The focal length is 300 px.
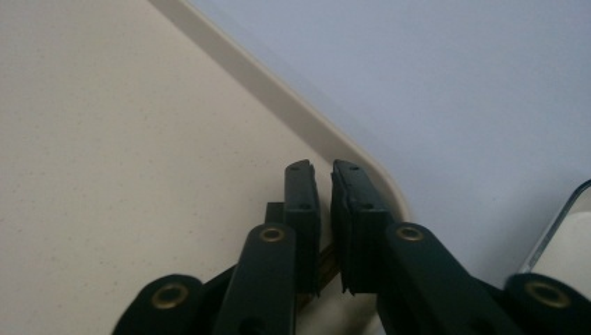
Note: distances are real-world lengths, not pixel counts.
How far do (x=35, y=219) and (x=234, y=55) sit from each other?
98 millimetres

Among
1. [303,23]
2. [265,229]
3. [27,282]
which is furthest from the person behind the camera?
[303,23]

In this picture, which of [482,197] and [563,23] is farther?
[563,23]

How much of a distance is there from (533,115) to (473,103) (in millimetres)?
28

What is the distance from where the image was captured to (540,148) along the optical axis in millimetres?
133

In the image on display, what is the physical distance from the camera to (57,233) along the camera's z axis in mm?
106

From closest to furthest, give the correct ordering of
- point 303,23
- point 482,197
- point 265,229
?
point 265,229 < point 482,197 < point 303,23

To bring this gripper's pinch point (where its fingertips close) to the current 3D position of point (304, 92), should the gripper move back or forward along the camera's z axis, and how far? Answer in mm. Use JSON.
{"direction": "forward", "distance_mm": 28}

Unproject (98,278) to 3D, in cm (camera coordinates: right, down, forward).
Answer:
(-6.6, 3.7, 10.0)

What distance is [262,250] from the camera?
6.3 centimetres

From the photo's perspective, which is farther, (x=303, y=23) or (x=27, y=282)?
(x=303, y=23)

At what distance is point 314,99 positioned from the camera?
139 millimetres

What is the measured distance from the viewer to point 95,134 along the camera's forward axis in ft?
0.404

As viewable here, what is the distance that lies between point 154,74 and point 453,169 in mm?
138

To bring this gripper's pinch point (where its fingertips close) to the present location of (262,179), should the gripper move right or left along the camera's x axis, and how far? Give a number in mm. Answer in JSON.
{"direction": "left", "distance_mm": 21}

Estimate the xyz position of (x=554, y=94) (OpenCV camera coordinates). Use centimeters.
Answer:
(12.6, -3.6, 14.7)

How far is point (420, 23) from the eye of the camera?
16.4cm

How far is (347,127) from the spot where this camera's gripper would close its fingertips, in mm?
35

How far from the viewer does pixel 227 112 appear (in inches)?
5.11

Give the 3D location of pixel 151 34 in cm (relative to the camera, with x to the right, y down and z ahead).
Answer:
(-7.0, -6.5, 14.7)

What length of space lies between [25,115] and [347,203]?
0.453 feet

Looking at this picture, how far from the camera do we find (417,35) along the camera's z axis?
160mm

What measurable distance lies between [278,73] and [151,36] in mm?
65

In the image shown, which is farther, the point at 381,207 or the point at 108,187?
the point at 108,187

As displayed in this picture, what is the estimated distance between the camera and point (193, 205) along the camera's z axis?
0.367 ft

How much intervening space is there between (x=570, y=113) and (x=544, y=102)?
0.48 inches

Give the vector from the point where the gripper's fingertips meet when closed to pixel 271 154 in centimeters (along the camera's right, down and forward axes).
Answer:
(-1.8, -1.2, 1.0)
